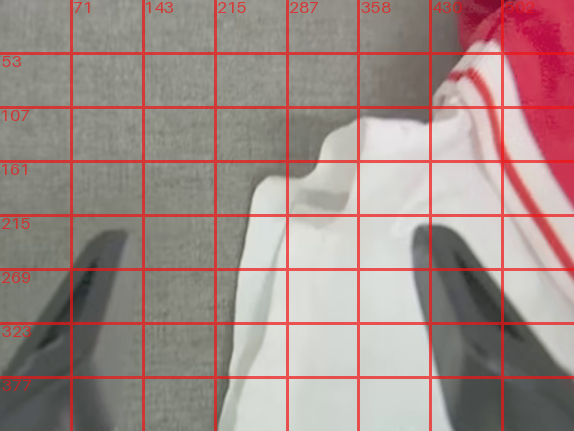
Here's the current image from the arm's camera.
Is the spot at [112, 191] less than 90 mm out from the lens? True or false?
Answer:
false
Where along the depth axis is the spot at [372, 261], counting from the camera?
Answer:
208 mm
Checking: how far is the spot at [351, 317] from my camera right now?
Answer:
209 mm
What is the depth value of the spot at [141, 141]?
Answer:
210 mm
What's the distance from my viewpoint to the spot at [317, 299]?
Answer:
208 mm
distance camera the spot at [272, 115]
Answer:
221 mm
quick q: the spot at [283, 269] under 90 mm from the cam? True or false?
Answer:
false
